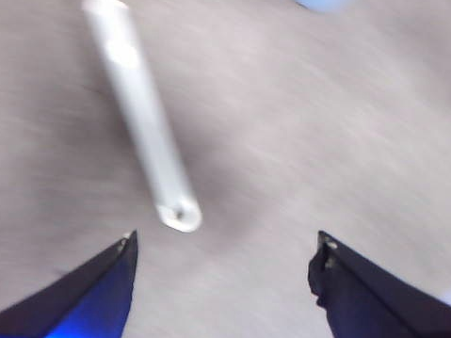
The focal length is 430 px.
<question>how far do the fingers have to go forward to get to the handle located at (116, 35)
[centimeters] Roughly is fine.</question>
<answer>approx. 19 cm</answer>
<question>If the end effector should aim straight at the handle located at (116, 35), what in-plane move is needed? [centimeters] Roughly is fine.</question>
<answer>7 cm to the left and 5 cm up</answer>
